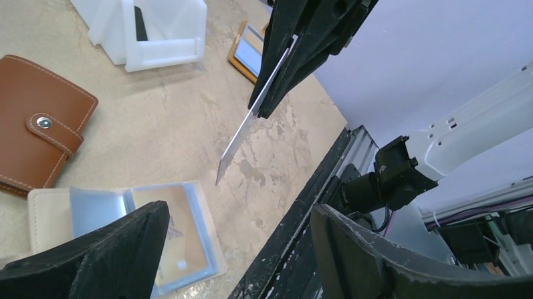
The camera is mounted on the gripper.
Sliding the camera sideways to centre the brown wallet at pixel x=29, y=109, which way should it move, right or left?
left
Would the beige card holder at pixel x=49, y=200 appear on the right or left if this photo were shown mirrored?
right
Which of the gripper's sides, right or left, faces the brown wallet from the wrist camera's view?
left
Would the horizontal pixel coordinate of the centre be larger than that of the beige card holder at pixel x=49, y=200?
yes
